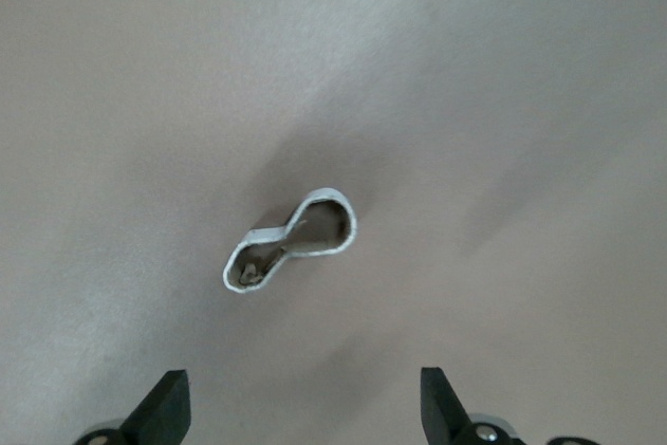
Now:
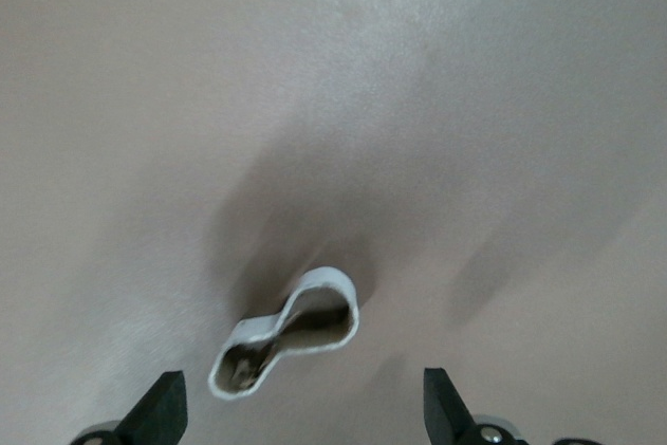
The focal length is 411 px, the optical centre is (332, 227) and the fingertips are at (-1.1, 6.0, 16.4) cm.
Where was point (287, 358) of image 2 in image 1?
[293, 258]
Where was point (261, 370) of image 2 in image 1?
[269, 269]
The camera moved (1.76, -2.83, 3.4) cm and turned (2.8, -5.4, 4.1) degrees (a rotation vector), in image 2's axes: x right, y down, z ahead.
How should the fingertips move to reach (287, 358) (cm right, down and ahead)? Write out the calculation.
Same point in image 1: (293, 258)
Lens distortion: small
Corrected for the turn = (293, 258) rotated by (-2.8, 5.4, -4.1) degrees = (335, 279)
Shift in y = 279 − 358 = -79 px
Pixels from centre = 279 − 227 = 52 px
Depth = (focal length × move down − pixels from centre × move ahead) / shift = (411 × (-2.83) − 52 × 3.4) / (-79) = (-1163.13 − 176.8) / (-79) = -1339.93 / (-79) = 17.0 cm
Right of the camera = (x − centre x) × depth / focal length = (287 − 332) × 17.0 / 411 = -1.9 cm
Down from the camera = (y − centre y) × depth / focal length = (358 − 227) × 17.0 / 411 = 5.4 cm
Offset = (right, down, depth) − fingertips = (-1.9, 5.4, 17.0) − (-1.1, 6.0, 16.4) = (-0.8, -0.6, 0.6) cm
Would the fingertips close on that exact spot? maybe
